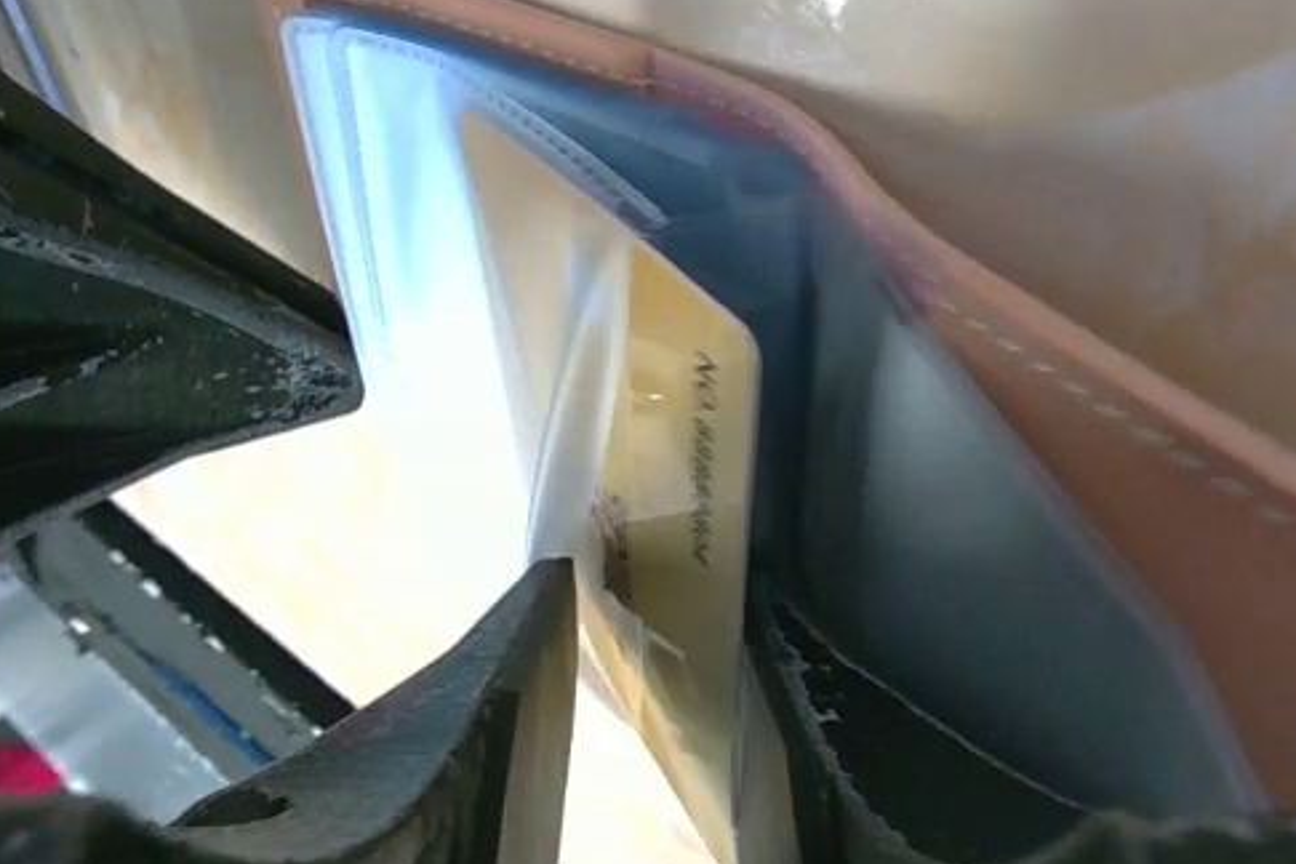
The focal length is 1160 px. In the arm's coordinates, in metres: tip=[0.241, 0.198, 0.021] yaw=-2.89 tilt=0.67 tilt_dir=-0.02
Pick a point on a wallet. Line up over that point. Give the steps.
Wallet: at (1065, 572)
Where the gripper would land: (647, 577)
Error right in the picture ≈ 0.049 m
Error up in the picture ≈ 0.033 m
Picture right, in the arm's axes = (cos(yaw), sin(yaw)) = (cos(-2.89), sin(-2.89)) = (-0.969, -0.249)
Picture up, in the arm's axes = (-sin(yaw), cos(yaw)) = (0.249, -0.969)
Move = error right · picture right + error up · picture up = 0.049 · (-0.969, -0.249) + 0.033 · (0.249, -0.969) = (-0.039, -0.044) m
New position = tip + move = (0.241, 0.198) + (-0.039, -0.044) = (0.202, 0.154) m
Distance to move = √((-0.039)² + (-0.044)²) = 0.059 m
Lined up before the move (within 0.02 m)? 0.059 ≥ 0.02, so no
